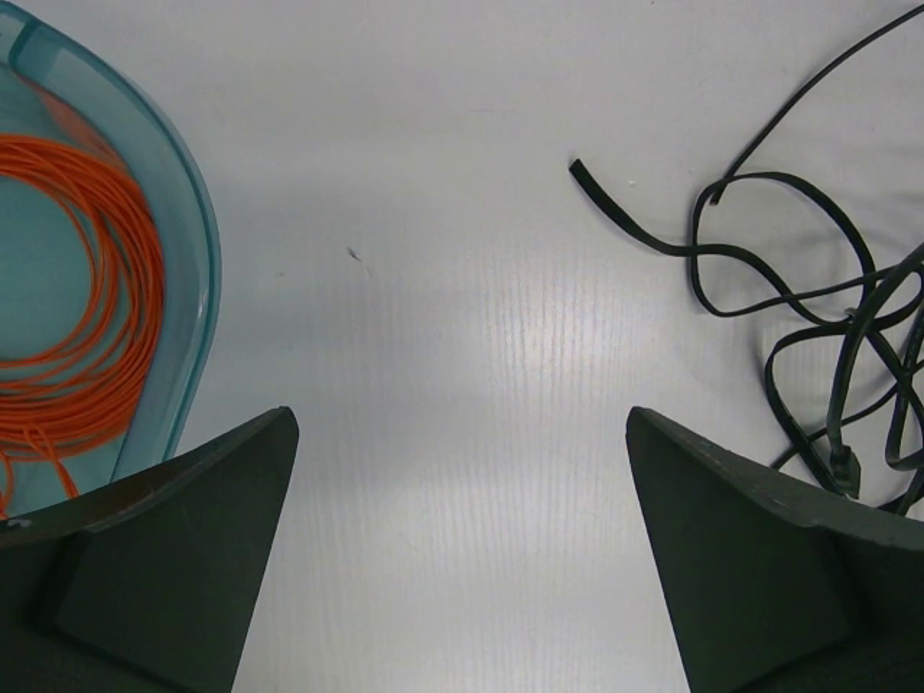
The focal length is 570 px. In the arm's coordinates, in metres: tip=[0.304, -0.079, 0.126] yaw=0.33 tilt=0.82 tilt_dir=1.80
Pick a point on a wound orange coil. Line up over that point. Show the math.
Wound orange coil: pixel (130, 289)
Where the gripper would land: (436, 374)
Gap right in the picture ≈ -0.131 m
Gap up in the picture ≈ 0.038 m
Picture right, in the arm's axes = (cos(yaw), sin(yaw)) = (cos(0.33), sin(0.33)) = (0.946, 0.324)
Picture up, in the arm's axes = (-sin(yaw), cos(yaw)) = (-0.324, 0.946)
Move = gap right · picture right + gap up · picture up = -0.131 · (0.946, 0.324) + 0.038 · (-0.324, 0.946) = (-0.136, -0.006) m
Goal = tip + move = (0.304, -0.079) + (-0.136, -0.006) = (0.168, -0.085) m
Distance to move = √((-0.136)² + (-0.006)²) = 0.136 m
Already lined up (within 0.02 m)? 0.136 ≥ 0.02, so no
